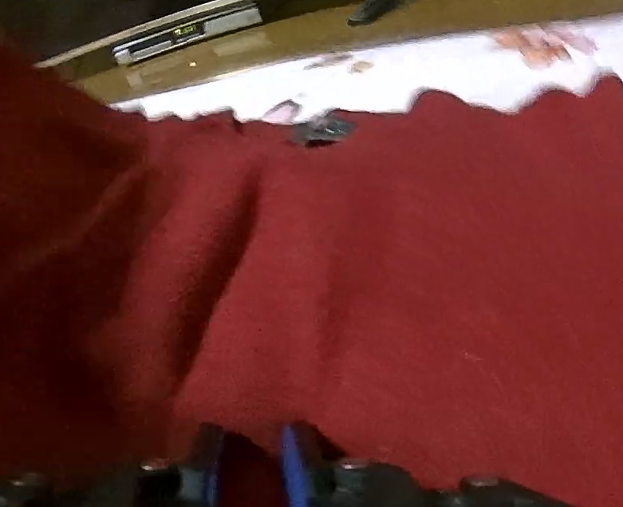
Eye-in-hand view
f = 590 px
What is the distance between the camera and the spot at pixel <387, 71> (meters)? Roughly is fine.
It's about 0.37 meters away.
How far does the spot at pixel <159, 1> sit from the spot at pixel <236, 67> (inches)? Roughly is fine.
It's about 9 inches.
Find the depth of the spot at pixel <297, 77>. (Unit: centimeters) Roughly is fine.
The camera is 40 centimeters from the spot at pixel <297, 77>.
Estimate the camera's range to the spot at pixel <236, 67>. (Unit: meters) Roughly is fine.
Its depth is about 0.79 meters.
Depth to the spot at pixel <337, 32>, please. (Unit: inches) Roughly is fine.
The depth is 30 inches.
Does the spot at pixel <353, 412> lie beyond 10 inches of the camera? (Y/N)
N
